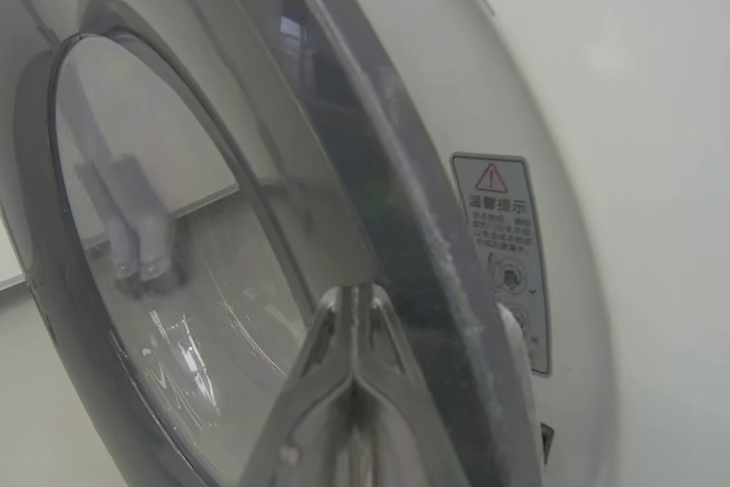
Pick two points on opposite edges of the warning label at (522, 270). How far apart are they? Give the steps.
Real size: about 7.6 cm
Edge pixels: (485, 155), (552, 363)
Apparent size = sqrt((552 - 485)^2 + (363 - 155)^2) = 219 px
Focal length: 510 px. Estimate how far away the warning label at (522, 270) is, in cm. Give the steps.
Depth = focal length * real size / apparent size = 510 * 7.6 / 219 = 17.7 cm
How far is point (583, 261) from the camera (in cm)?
15.3
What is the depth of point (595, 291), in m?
0.15
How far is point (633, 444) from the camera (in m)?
0.16
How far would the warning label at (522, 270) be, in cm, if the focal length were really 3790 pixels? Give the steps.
Depth = focal length * real size / apparent size = 3790 * 7.6 / 219 = 131.5 cm
